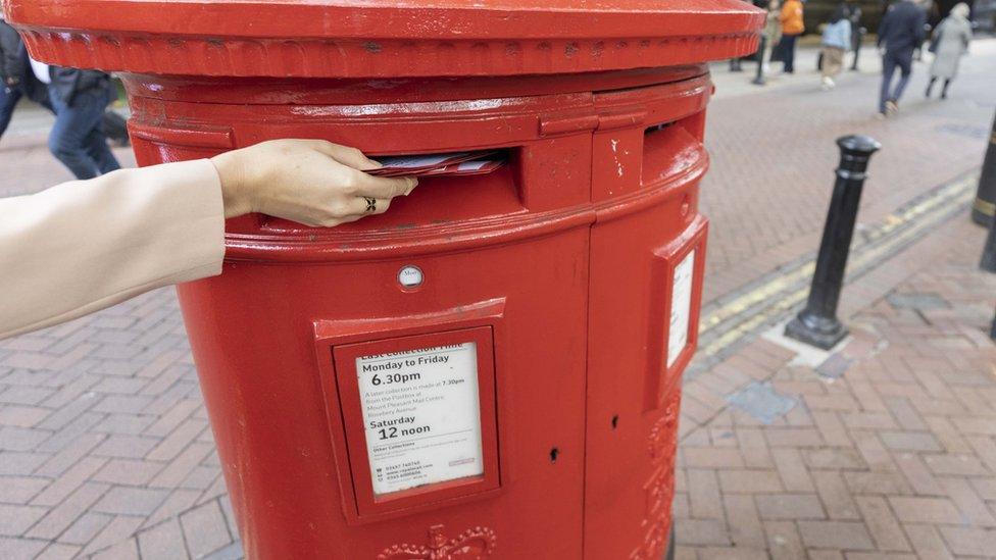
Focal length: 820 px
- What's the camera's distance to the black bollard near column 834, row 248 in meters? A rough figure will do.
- Its depth is about 3.9 m.
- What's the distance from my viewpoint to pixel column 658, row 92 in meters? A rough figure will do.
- Estimated at 1.6 m.
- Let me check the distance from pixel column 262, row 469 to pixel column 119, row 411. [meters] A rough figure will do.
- 2.1 m or so.
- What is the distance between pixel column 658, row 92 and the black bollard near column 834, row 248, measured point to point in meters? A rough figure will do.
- Best guess: 2.6 m.
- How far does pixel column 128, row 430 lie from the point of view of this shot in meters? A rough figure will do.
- Roughly 3.3 m from the viewpoint.
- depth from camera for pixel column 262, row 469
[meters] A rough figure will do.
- Its depth is about 1.7 m.
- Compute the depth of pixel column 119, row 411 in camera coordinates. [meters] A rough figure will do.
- The depth is 3.4 m.
